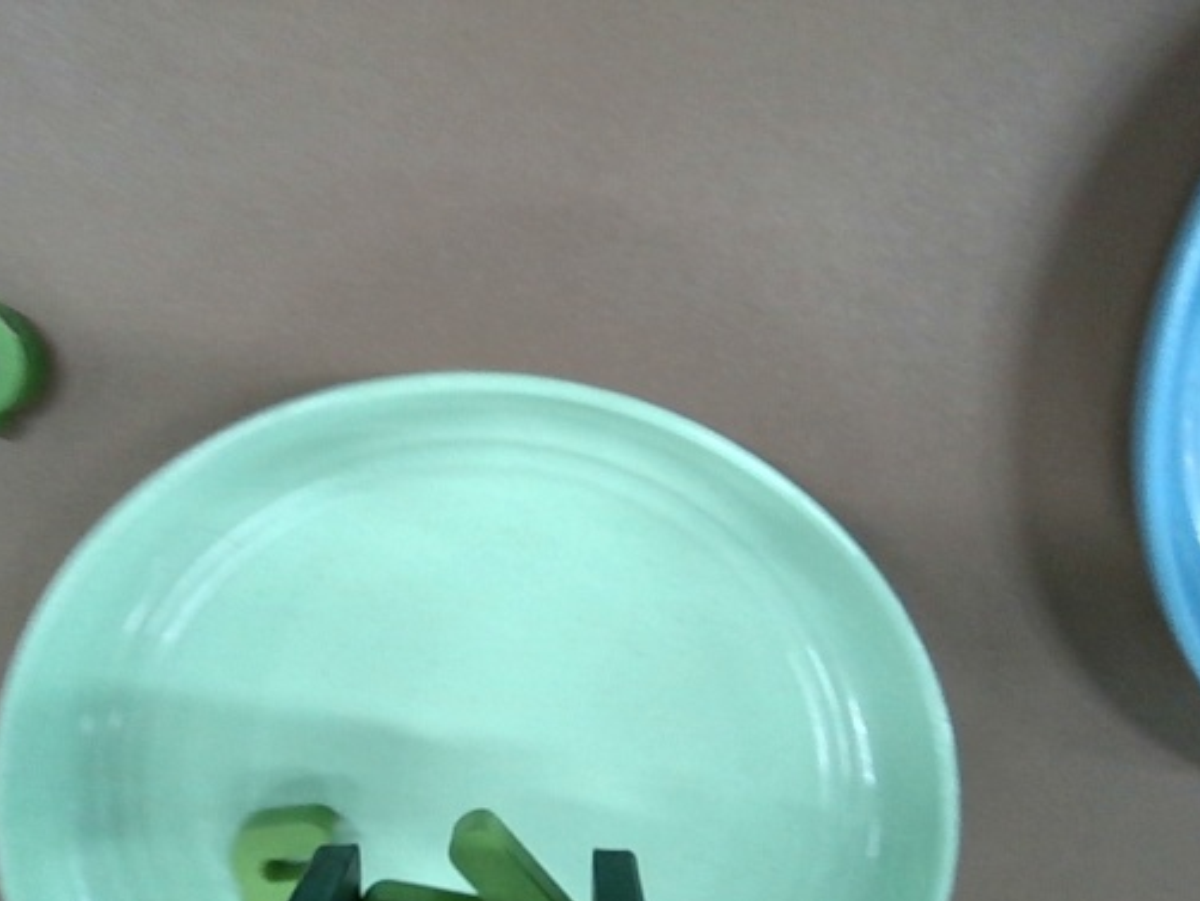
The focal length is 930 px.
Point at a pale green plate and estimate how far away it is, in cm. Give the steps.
Pixel: (409, 603)
Edge pixels: (6, 684), (938, 691)
Size in the image = √((938 - 6)² + (691 - 684)²) = 932 px
Physical size ≈ 18.0 cm
Depth = focal length · physical size / size in the image = 930 · 18.0 / 932 = 18.0 cm
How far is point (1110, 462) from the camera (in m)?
0.19
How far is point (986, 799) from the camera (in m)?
0.21
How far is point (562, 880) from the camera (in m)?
0.21
